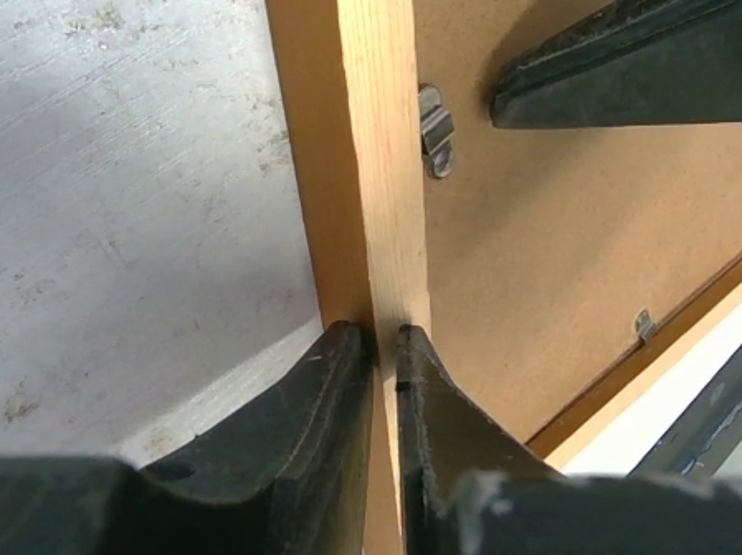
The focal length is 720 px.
> Tell me the sideways distance I'd have to cover to line up with the plain brown backing board near x=590, y=222. (Unit: mm)
Right: 58 mm.
> Distance between end-effector fingertips and the small metal clip near x=435, y=116, in mm?
47 mm.
> how far till the fingertips are even with the plain brown backing board near x=590, y=222
(Unit: mm)
57 mm.
